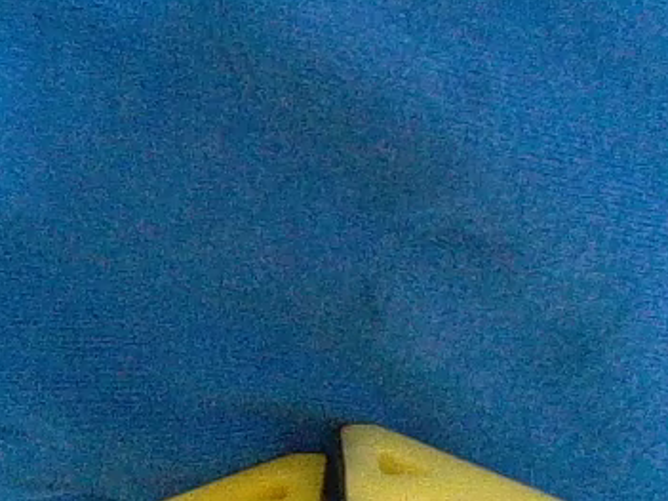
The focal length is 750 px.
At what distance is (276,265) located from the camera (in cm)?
8.7

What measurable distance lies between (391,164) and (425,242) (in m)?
0.010

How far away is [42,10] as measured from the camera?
0.252 ft

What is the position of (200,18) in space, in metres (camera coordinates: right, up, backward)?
(-0.014, 0.025, -0.078)

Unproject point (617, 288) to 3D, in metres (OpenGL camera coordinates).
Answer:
(0.034, -0.004, -0.090)

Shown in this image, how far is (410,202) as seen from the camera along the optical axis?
0.281ft

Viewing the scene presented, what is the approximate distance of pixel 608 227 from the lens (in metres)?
0.087

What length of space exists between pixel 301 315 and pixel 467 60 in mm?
35

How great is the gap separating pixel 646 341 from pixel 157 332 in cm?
5.8

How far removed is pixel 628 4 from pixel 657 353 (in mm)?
42

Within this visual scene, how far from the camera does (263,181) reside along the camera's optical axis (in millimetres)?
85

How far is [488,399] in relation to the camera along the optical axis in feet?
0.307

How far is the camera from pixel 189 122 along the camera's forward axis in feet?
0.269

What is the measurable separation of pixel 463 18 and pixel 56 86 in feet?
0.148

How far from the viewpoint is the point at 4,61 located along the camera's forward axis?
0.255 feet

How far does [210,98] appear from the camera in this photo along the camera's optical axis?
0.267 feet

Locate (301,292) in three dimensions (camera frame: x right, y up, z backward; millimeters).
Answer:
(-4, -5, -88)
